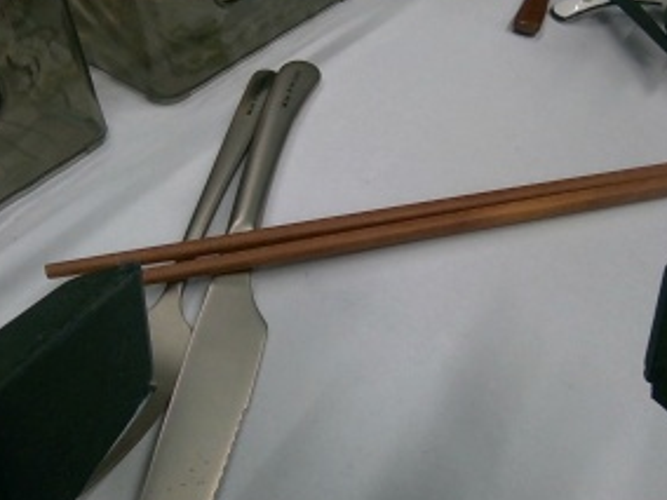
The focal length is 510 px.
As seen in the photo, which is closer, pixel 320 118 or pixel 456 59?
pixel 320 118

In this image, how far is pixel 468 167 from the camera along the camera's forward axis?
212mm

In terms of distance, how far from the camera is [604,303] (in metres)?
0.17

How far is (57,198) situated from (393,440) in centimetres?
14.3

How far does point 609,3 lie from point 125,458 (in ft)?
1.13

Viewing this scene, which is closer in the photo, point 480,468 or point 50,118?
point 480,468

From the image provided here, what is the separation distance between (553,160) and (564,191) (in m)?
0.03

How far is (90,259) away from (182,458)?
0.07m

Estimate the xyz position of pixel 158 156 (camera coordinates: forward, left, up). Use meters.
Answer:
(0.202, 0.068, 0.037)

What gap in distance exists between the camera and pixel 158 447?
0.13 metres

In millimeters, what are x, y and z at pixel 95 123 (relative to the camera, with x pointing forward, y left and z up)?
(197, 91, 48)

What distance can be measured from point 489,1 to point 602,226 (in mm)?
186

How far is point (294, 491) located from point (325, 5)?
0.812 ft

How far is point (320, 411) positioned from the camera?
0.14 meters

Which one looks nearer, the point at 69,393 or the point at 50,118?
the point at 69,393

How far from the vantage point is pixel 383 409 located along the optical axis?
14.4 centimetres

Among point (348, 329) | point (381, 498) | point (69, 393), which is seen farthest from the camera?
point (348, 329)

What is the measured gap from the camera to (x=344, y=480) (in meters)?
0.13

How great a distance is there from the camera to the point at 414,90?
24.4 centimetres

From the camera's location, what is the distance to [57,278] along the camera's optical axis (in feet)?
0.49

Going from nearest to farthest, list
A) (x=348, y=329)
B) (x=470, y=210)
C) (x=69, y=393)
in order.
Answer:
(x=69, y=393) < (x=348, y=329) < (x=470, y=210)

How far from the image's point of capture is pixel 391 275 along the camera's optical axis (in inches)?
6.84

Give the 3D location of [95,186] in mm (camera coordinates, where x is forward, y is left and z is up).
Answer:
(190, 87, 23)
